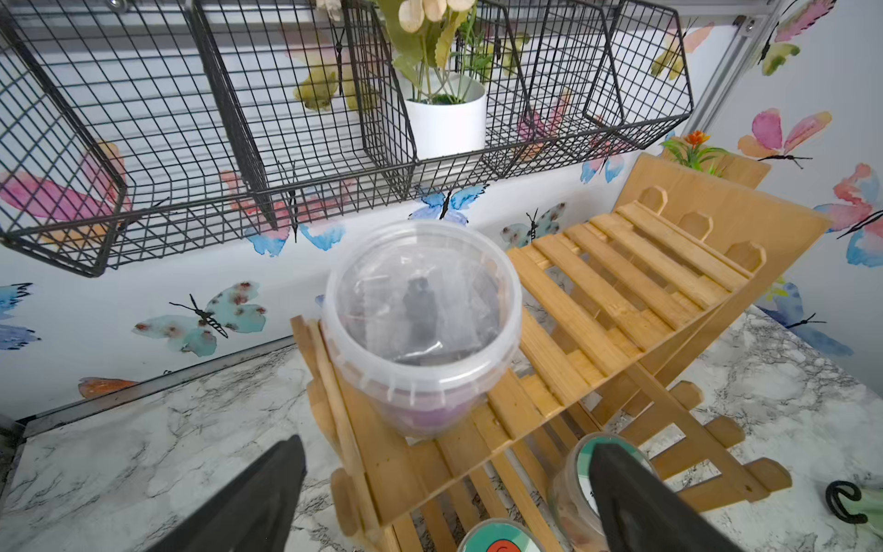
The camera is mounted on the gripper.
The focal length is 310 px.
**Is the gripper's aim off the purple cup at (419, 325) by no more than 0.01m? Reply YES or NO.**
NO.

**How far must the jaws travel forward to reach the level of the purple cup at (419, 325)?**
1.9cm.

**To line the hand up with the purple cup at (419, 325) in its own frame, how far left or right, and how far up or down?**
Left 0.8cm, up 3.2cm.

